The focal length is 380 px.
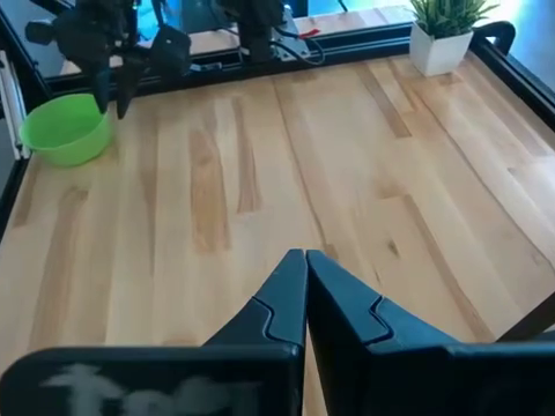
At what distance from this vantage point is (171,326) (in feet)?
1.206

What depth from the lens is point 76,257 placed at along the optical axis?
0.426m

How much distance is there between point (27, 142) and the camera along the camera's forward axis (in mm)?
511

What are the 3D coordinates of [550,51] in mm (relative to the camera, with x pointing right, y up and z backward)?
(1550, 887, -2105)

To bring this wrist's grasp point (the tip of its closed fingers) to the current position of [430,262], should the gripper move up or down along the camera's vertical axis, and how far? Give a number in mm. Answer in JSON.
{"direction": "down", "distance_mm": 39}

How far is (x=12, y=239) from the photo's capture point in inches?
17.63

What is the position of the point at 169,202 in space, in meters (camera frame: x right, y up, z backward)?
(-0.134, 0.007, -0.469)

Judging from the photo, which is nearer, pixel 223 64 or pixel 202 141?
pixel 202 141

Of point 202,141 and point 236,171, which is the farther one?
point 202,141

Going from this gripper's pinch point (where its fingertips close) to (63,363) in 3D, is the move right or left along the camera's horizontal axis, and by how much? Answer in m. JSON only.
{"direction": "left", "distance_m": 0.030}

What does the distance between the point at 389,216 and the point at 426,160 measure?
4.34 inches

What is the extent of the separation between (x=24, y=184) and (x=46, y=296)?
195 mm

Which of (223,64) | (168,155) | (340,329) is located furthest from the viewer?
(223,64)

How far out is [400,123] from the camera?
1.751 feet

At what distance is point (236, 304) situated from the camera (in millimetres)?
378

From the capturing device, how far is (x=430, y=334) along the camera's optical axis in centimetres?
6.2

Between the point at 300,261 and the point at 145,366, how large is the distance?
0.064m

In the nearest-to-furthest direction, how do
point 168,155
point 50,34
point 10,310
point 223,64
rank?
point 10,310
point 50,34
point 168,155
point 223,64

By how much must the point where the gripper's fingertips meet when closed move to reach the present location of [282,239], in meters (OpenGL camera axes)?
(-0.005, -0.018, -0.314)

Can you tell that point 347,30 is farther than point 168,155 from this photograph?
Yes

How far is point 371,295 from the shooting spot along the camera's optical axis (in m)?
0.076

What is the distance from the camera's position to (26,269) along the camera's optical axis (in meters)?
0.419

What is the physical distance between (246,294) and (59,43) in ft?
1.130

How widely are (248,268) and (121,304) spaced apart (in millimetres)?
134

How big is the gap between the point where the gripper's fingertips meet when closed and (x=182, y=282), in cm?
31.4

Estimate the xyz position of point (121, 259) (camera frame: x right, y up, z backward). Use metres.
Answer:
(-0.173, -0.057, -0.420)

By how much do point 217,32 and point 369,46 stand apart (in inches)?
11.60
